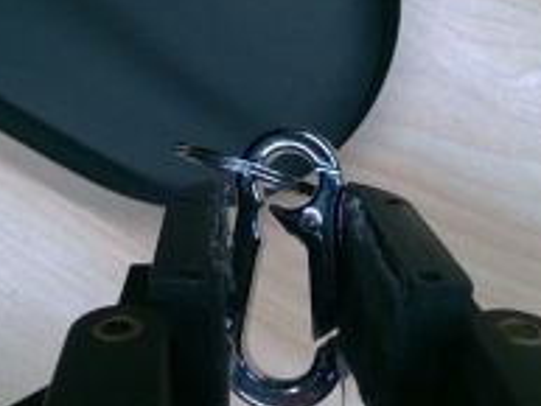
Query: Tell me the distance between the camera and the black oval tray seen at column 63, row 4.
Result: 25.2 cm
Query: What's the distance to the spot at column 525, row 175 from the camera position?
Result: 25.9 cm
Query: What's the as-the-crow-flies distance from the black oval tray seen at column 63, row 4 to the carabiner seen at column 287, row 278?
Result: 14.9 cm
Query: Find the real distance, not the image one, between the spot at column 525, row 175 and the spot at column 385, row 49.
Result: 7.8 cm
